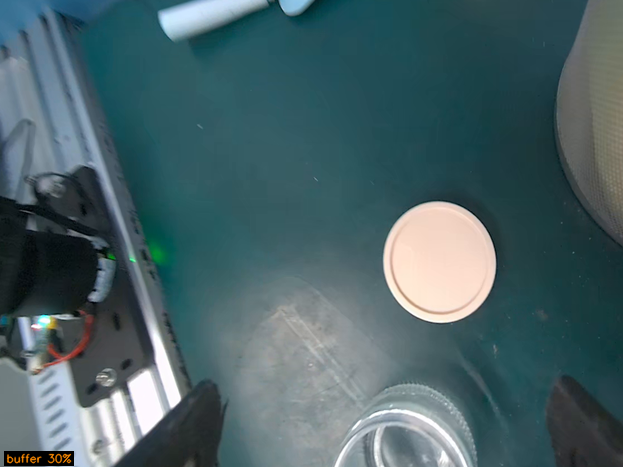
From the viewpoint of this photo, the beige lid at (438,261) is 263 millimeters away.
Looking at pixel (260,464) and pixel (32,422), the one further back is pixel (32,422).
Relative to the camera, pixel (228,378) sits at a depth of 331 millimeters.
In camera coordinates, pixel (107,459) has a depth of 356 millimeters.
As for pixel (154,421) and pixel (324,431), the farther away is pixel (154,421).
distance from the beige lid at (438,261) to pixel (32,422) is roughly 374 millimeters
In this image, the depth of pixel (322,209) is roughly 322 millimeters.
